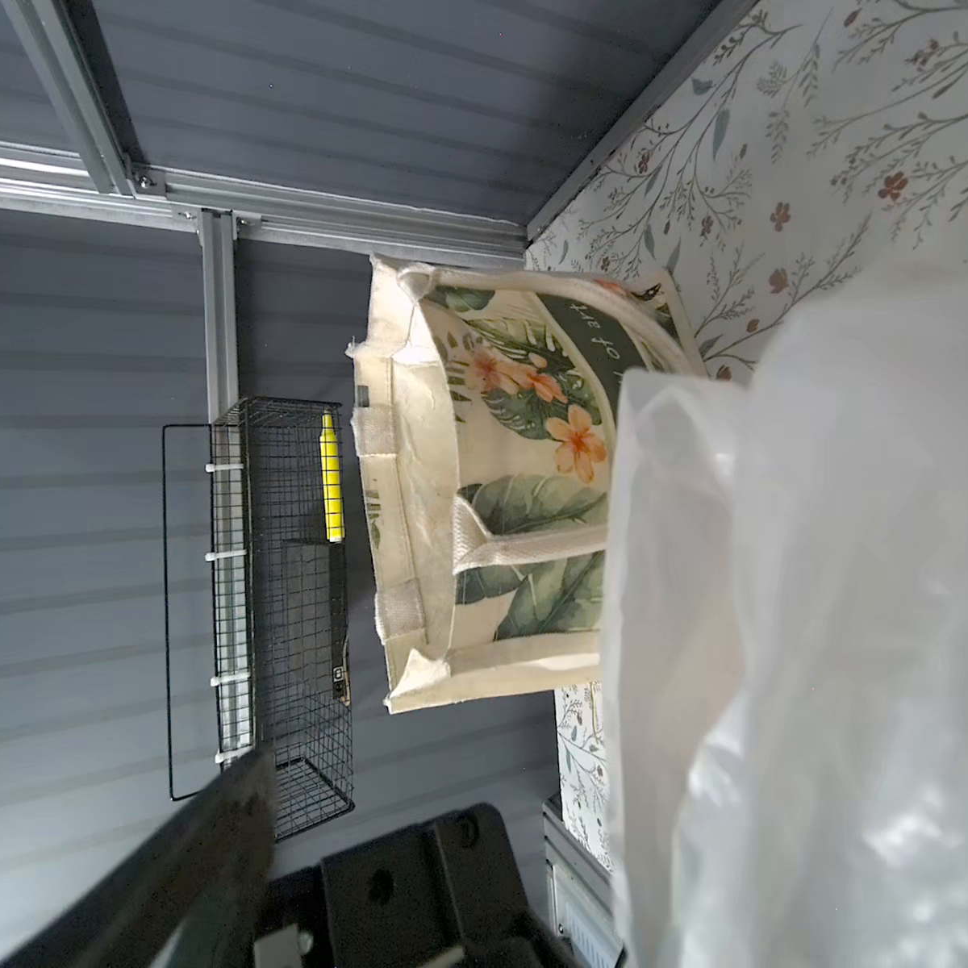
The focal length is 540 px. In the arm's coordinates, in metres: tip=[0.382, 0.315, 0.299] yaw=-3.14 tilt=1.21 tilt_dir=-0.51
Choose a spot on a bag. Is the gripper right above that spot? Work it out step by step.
Bag: pixel (495, 357)
Spot straight below the gripper: (518, 781)
Gap right in the picture ≈ -0.195 m
Gap up in the picture ≈ 0.112 m
Picture right, in the arm's axes = (cos(yaw), sin(yaw)) = (cos(-3.14), sin(-3.14)) = (-1.000, -0.002)
Picture up, in the arm's axes = (-sin(yaw), cos(yaw)) = (0.002, -1.000)
Move = gap right × picture right + gap up × picture up = -0.195 × (-1.000, -0.002) + 0.112 × (0.002, -1.000) = (0.195, -0.112) m
Target = tip + move = (0.382, 0.315) + (0.195, -0.112) = (0.577, 0.203) m
Distance to move = √(0.195² + (-0.112)²) = 0.225 m
Lined up (within 0.02 m)? 0.225 ≥ 0.02, so no
